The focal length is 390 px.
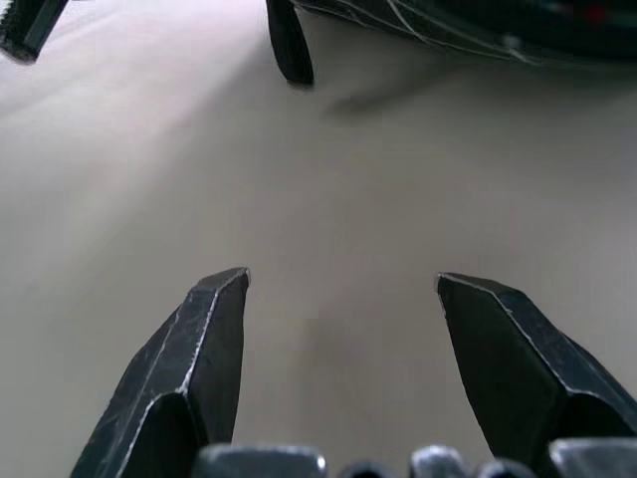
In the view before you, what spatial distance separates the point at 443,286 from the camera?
0.09 metres

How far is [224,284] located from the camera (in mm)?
80

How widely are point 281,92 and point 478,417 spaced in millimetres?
175

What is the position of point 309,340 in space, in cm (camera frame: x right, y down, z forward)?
(-0.1, 2.7, 10.5)

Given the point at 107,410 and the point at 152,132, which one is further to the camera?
the point at 152,132

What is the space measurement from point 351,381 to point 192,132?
0.509ft

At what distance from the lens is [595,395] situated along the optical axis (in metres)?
0.06

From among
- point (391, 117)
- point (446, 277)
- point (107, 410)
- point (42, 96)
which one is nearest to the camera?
point (107, 410)

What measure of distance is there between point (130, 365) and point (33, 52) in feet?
0.48

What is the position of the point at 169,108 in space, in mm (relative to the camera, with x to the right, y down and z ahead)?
(-79, -72, 215)

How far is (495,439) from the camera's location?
0.238 feet

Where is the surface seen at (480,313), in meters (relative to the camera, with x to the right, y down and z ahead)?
(0.034, 0.015, 0.079)

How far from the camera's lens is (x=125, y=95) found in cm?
23.2

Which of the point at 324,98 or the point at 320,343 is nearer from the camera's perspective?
the point at 320,343

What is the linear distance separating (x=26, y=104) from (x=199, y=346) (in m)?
0.27

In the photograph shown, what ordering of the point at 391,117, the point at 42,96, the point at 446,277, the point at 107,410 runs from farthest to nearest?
the point at 42,96, the point at 391,117, the point at 446,277, the point at 107,410

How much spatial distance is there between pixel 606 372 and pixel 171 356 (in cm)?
6.8

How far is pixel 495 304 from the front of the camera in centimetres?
7.4

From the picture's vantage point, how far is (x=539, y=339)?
0.212 ft

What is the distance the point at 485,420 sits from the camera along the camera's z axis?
0.08 meters

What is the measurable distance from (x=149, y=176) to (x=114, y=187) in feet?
0.06

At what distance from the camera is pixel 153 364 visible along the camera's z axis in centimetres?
6.1
